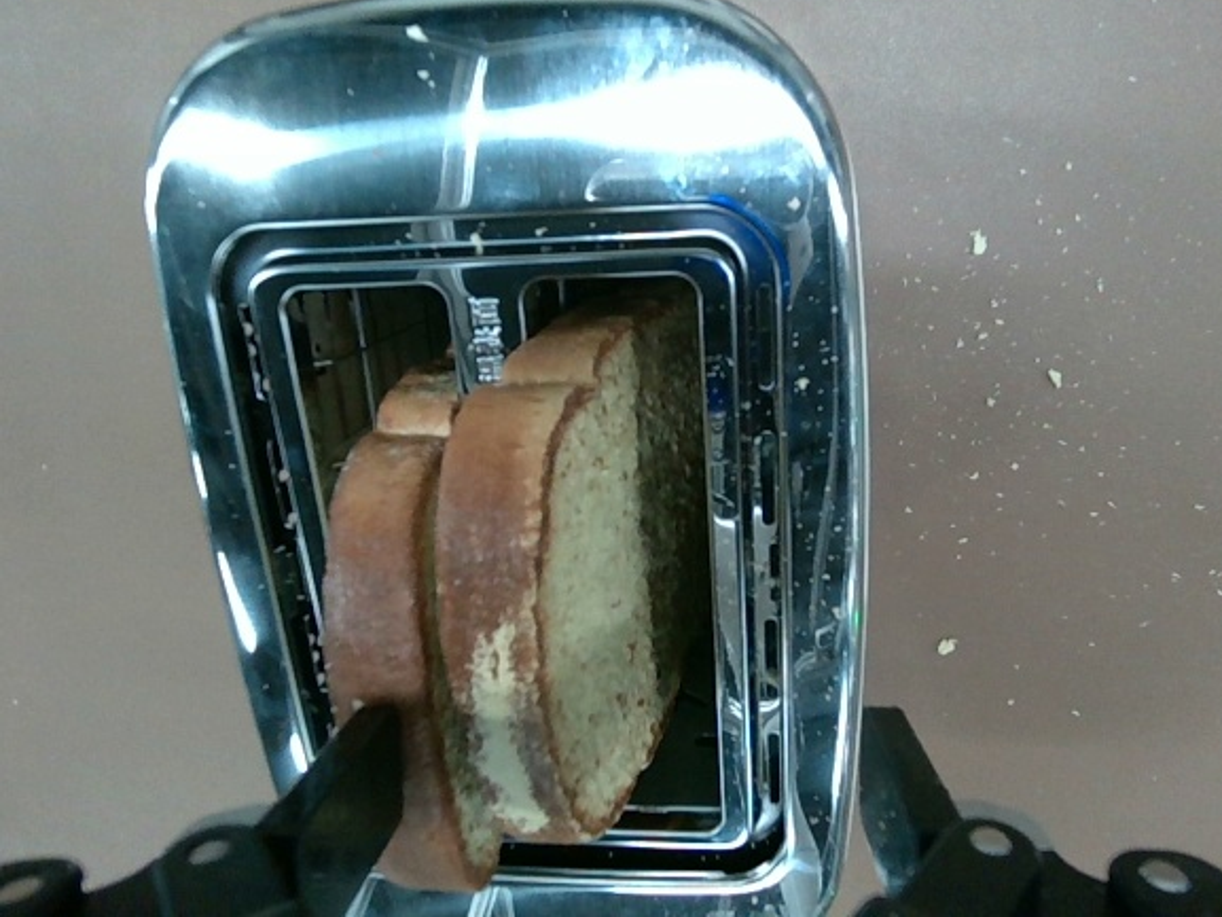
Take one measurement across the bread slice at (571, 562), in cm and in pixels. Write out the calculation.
True size: about 10.3 cm
Endpoints: (562, 318), (582, 839)
Size in the image = sqrt((582 - 562)^2 + (839 - 318)^2) = 521 px
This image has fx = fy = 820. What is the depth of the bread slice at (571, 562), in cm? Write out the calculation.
Depth = focal length * true size / size in the image = 820 * 10.3 / 521 = 16.2 cm
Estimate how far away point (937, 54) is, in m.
0.31
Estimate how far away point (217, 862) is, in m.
0.10
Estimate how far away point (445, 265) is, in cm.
16.5
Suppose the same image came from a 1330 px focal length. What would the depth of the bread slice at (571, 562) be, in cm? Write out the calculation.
Depth = focal length * true size / size in the image = 1330 * 10.3 / 521 = 26.3 cm
